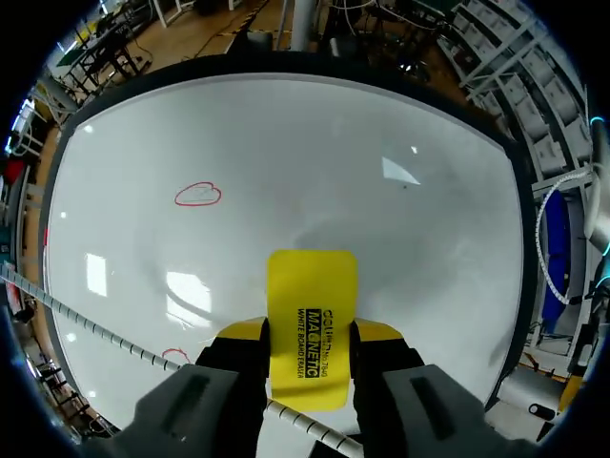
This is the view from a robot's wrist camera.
Depth difference? pixel 200,135 vs. the eraser at 312,323. I need it in millimeters. Digits only.

73

Where along the depth axis is pixel 327,404, counting from the camera, in millimeters? Digits only.

84

Let me know the depth of pixel 426,272. I need it in millimeters. Digits only.

175

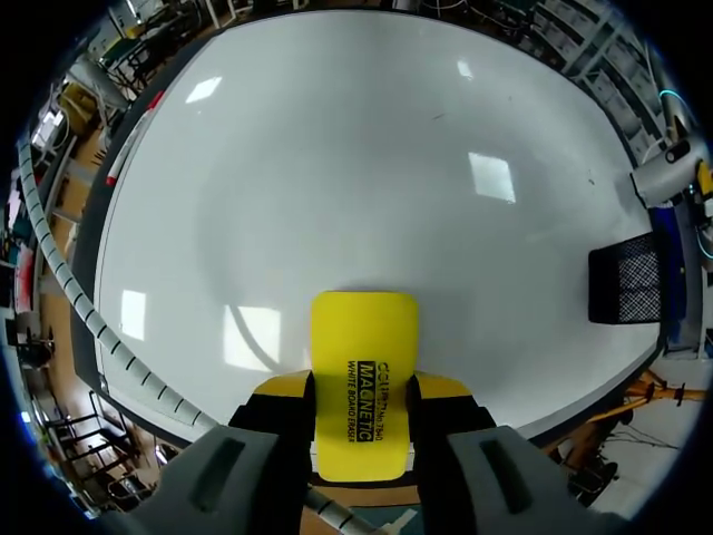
Depth difference? pixel 220,161 vs. the eraser at 364,380. I need it in millimeters. Digits only.

51

Where along the depth axis is the board at 357,167, counting from the camera, in millimeters? Digits only.

148

Let me know the depth of pixel 417,162. I need it in millimeters. Digits only.

151

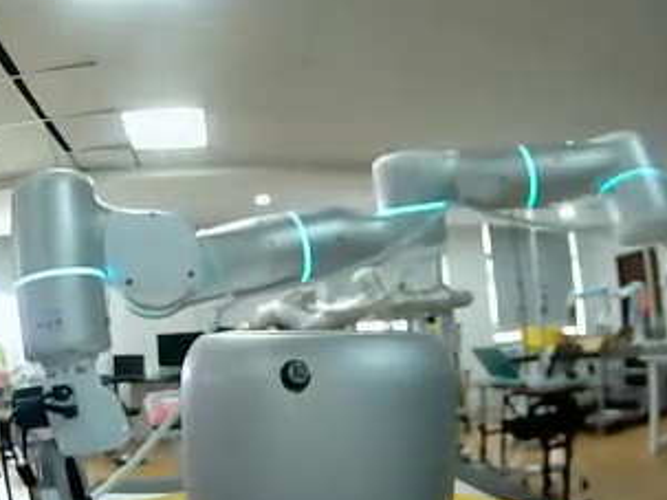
Depth difference? pixel 172,241 vs. pixel 364,472. I need it in millimeters. Digits only.

448

Where along the depth axis is pixel 355,113, counting from the camera, in millimeters? Digits only.

3358

Let me know the depth of pixel 252,404. I need it in millimeters. Digits only.

71

